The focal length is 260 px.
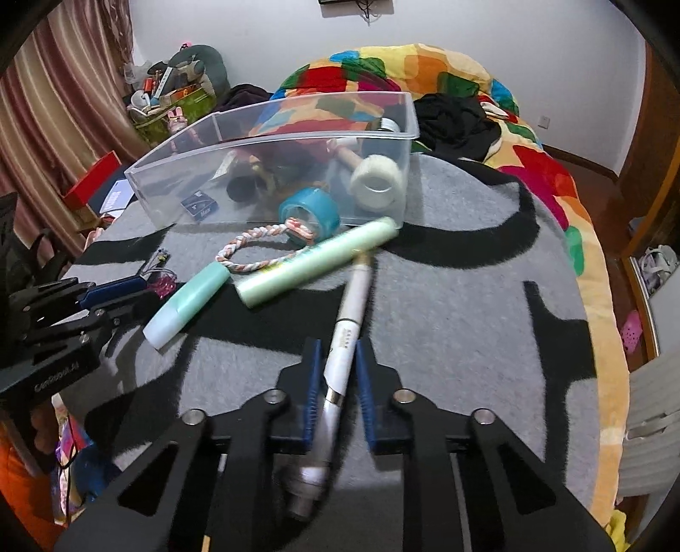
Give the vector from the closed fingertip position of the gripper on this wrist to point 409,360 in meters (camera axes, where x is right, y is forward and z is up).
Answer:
(0.036, -0.006, -0.003)

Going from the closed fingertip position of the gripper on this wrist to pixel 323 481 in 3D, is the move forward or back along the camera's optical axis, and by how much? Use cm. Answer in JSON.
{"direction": "back", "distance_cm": 4.8}

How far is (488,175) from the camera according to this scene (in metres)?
0.206

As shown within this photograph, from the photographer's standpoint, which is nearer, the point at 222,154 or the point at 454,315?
the point at 454,315

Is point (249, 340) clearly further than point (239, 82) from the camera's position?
No

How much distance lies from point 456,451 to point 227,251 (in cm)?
18.3

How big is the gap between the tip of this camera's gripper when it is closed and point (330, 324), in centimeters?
1.7

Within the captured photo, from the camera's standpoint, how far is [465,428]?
63 millimetres

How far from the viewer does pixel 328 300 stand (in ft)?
0.491

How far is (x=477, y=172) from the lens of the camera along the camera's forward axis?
0.210 metres

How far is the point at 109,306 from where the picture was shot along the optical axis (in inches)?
4.70

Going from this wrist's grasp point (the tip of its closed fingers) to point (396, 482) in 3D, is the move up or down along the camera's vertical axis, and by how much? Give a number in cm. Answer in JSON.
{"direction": "down", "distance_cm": 4.9}

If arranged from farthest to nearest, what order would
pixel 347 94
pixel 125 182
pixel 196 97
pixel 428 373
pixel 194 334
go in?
1. pixel 196 97
2. pixel 125 182
3. pixel 347 94
4. pixel 194 334
5. pixel 428 373

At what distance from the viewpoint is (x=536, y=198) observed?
0.579 ft

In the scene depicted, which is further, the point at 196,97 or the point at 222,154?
the point at 196,97

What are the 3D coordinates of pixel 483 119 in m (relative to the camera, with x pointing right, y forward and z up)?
(0.377, 0.490, 0.411)

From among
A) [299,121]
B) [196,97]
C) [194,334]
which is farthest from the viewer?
[196,97]

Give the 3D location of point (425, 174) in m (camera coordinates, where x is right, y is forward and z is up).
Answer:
(0.087, 0.225, 0.102)

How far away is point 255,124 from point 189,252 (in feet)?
0.638

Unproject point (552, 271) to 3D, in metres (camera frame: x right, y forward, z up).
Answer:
(0.159, 0.143, 0.008)

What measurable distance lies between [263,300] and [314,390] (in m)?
0.079

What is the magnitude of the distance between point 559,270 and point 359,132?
172 millimetres

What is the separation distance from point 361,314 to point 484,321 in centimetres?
7.1

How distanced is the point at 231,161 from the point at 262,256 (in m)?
0.073

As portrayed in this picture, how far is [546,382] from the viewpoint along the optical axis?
0.098 m

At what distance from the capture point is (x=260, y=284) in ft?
0.484

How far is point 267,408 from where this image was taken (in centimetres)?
7.0
